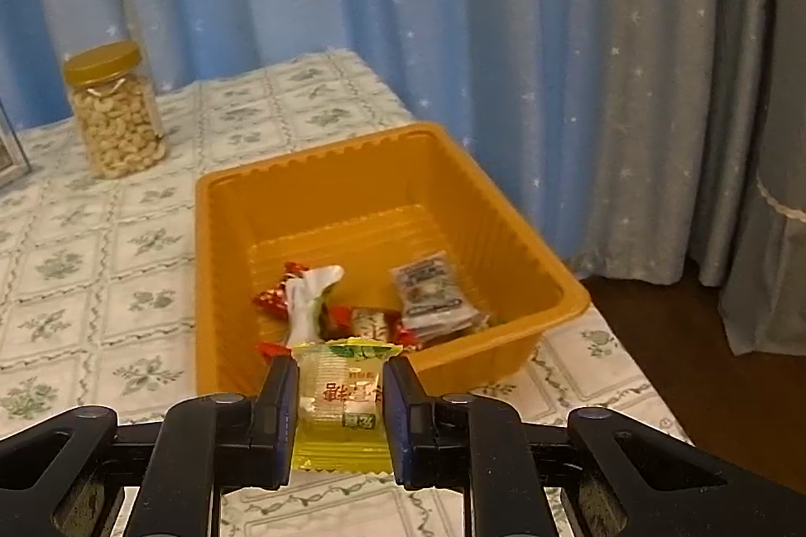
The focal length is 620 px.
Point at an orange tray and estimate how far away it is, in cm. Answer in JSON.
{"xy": [380, 201], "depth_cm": 53.9}
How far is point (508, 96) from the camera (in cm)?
108.2
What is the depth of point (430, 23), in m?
1.065
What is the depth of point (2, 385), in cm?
42.4
